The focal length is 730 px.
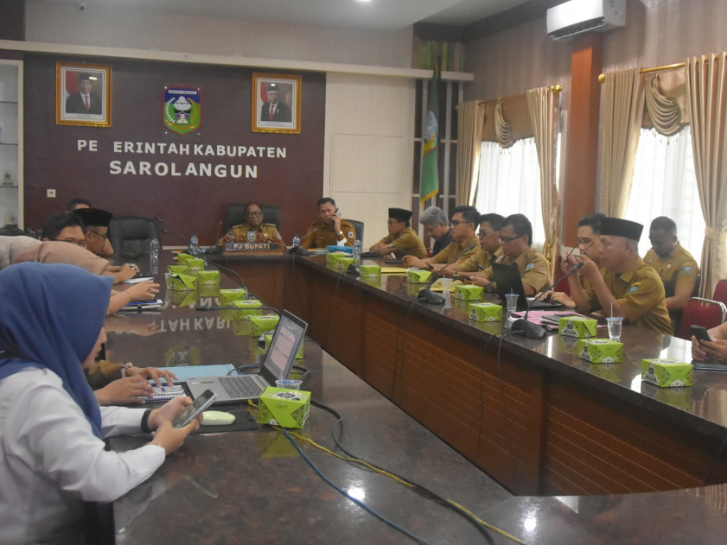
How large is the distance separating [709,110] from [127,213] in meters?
5.15

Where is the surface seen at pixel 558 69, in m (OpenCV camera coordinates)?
(1.66, -1.73, 6.05)

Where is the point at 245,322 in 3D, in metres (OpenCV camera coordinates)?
(-0.46, 0.19, 2.88)

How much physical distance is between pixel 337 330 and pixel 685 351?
2666 millimetres

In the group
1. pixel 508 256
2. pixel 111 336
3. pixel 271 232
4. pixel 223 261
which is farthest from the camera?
pixel 271 232

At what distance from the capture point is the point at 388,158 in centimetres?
762

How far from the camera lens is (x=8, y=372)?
132 cm

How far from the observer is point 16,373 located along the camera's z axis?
4.34ft

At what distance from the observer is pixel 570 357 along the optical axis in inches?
95.2

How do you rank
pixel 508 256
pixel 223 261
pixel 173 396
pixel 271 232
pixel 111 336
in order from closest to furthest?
pixel 173 396
pixel 111 336
pixel 508 256
pixel 223 261
pixel 271 232

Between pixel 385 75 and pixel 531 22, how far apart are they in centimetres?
159

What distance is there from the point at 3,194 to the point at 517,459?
5.73m

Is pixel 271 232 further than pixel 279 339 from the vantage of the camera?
Yes

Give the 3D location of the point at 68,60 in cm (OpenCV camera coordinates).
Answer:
(-269, -195, 676)

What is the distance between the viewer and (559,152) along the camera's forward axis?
6.03 metres

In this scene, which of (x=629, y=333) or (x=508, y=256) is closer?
(x=629, y=333)

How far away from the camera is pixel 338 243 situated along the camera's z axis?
642 cm

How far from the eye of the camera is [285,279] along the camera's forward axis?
575cm

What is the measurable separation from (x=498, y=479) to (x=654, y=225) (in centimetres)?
240

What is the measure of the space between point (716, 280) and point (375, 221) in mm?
3894

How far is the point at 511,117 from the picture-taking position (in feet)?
22.0

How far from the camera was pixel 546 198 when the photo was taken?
609cm

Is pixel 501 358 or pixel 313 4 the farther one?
pixel 313 4
